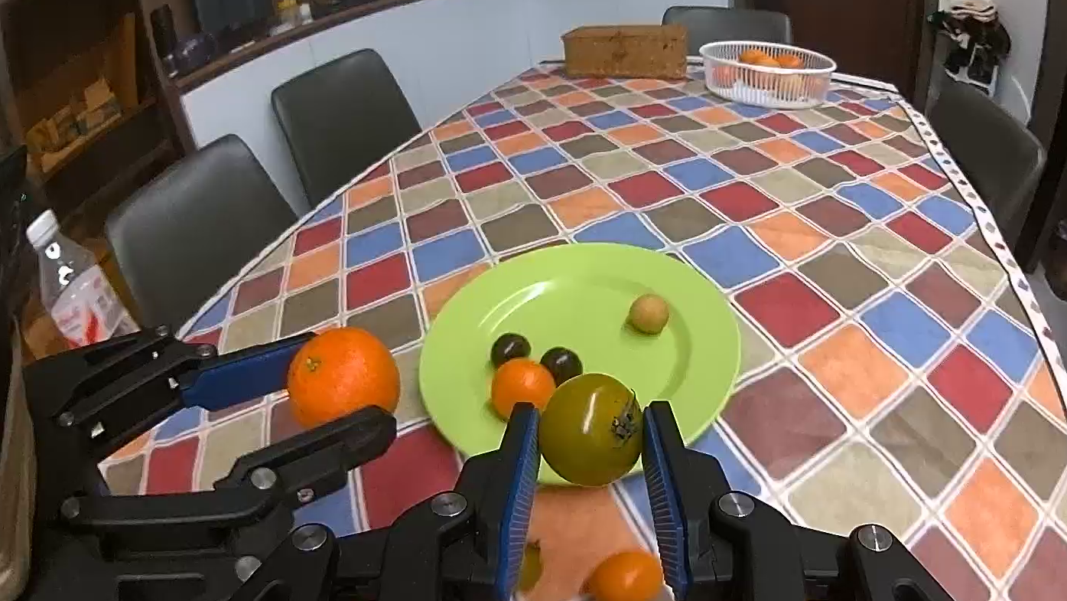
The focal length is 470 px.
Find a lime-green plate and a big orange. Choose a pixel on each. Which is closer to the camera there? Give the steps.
Lime-green plate: at (573, 294), depth ≈ 37.4 cm
Big orange: at (343, 370), depth ≈ 13.1 cm
Depths: 13.1 < 37.4
Closer: big orange
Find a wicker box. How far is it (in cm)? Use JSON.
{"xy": [598, 52], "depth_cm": 88.9}
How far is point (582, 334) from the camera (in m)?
0.341
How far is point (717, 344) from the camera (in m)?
0.306
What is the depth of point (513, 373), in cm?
27.0
